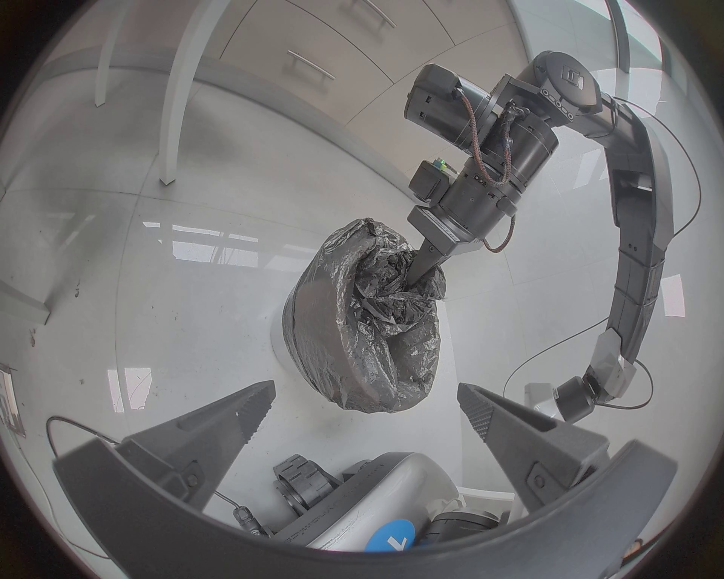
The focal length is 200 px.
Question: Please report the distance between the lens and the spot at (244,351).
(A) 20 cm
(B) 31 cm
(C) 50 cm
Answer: (B) 31 cm

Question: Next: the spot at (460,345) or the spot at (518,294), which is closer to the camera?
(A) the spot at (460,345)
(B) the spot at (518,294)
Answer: (B) the spot at (518,294)

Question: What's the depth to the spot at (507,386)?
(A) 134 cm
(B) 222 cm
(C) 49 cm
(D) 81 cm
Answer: (D) 81 cm

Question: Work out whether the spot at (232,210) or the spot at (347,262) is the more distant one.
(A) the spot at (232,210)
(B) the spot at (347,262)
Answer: (A) the spot at (232,210)

